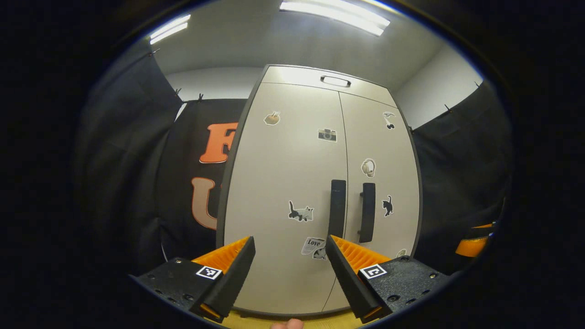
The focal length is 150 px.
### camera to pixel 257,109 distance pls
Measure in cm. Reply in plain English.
The camera sees pixel 257,109 at a depth of 37cm.

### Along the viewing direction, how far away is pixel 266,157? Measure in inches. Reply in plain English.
From where the picture was taken, pixel 266,157 is about 13in away.

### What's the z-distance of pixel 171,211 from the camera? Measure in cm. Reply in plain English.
In camera coordinates, pixel 171,211 has a depth of 59cm.

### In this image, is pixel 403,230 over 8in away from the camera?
Yes.

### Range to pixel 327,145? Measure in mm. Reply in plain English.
The distance from the camera to pixel 327,145 is 343mm.

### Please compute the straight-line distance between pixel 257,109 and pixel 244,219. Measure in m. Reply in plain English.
The estimated distance from pixel 244,219 to pixel 257,109 is 0.32m.

